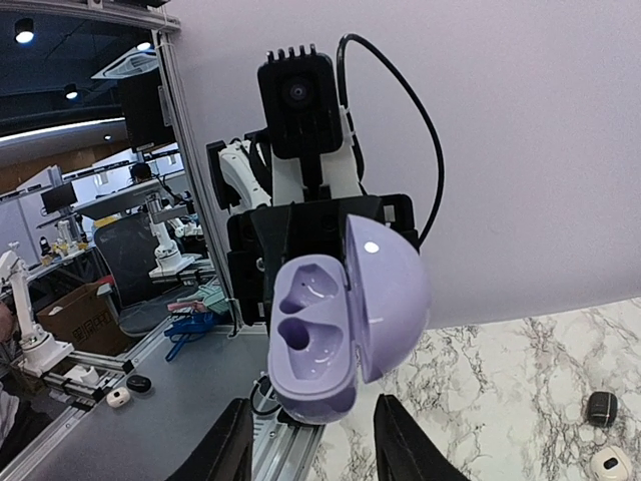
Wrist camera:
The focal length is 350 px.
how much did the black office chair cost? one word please unknown
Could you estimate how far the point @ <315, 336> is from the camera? about 8.3 cm
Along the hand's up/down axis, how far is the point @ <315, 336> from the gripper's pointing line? up 3.0 cm
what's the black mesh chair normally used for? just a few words sitting on at a desk
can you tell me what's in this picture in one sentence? a robot arm holds a pale purple object with hollows in it over a marbled surface, with more robot arms and a black chair in the workspace behind it.
